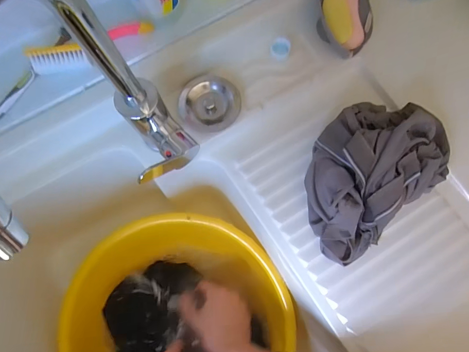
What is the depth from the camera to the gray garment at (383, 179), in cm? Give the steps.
Edge pixels: (312, 230), (435, 115)
Real span across the view: about 21.1 cm
Apparent span = sqrt((435 - 312)^2 + (230 - 115)^2) = 168 px
Focal length: about 320 px
Distance = focal length * real span / apparent span = 320 * 21.1 / 168 = 40.2 cm
